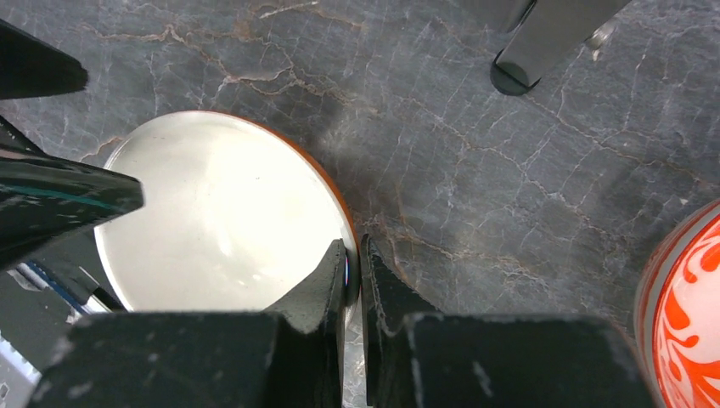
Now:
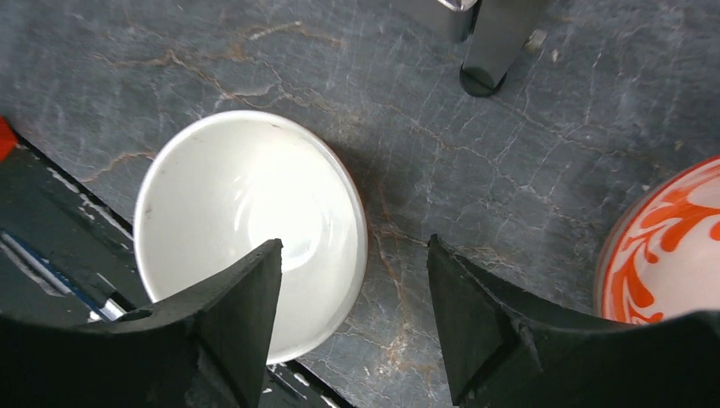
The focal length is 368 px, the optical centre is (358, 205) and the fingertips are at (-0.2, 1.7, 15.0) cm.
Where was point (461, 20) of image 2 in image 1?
[515, 7]
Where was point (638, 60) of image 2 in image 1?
[685, 64]
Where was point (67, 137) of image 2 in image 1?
[49, 115]
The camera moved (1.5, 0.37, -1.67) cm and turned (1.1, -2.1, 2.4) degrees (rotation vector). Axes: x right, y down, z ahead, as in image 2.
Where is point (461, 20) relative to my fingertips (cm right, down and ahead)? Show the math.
In image 1: (515, 7)
Lens distortion: small
With the camera's turn undone = (515, 7) rotated by (-1.1, 2.1, -2.4) degrees = (521, 6)
Shift in x = 521 − 461 = 60 px
Pixels from centre = 521 − 358 = 163 px
Depth = (focal length × move right − pixels from centre × move ahead) / shift = (368 × 1.5 − 163 × (-1.67)) / 60 = (552 − (-272.21)) / 60 = 824.21 / 60 = 13.7 cm
Right of the camera = (x − centre x) × depth / focal length = (461 − 358) × 13.7 / 368 = 3.8 cm
Down from the camera = (y − centre y) × depth / focal length = (20 − 205) × 13.7 / 368 = -6.9 cm
From the fingertips = (right, down, depth) − fingertips = (3.8, -6.9, 13.7) − (-0.2, 1.7, 15.0) = (4.0, -8.6, -1.3) cm
Between the fingers? no
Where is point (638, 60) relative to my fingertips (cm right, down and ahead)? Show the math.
In image 1: (685, 64)
Lens distortion: small
With the camera's turn undone = (685, 64) rotated by (-1.1, 2.1, -2.4) degrees = (701, 53)
Shift in x = 701 − 638 = 63 px
Pixels from centre = 701 − 358 = 343 px
Depth = (focal length × move right − pixels from centre × move ahead) / shift = (368 × 1.5 − 343 × (-1.67)) / 63 = (552 − (-572.81)) / 63 = 1124.81 / 63 = 17.9 cm
Right of the camera ≈ 13.8 cm
Down from the camera ≈ -7.1 cm
From the fingertips = (right, down, depth) − fingertips = (13.8, -7.1, 17.9) − (-0.2, 1.7, 15.0) = (14.0, -8.8, 2.9) cm
Between the fingers? no
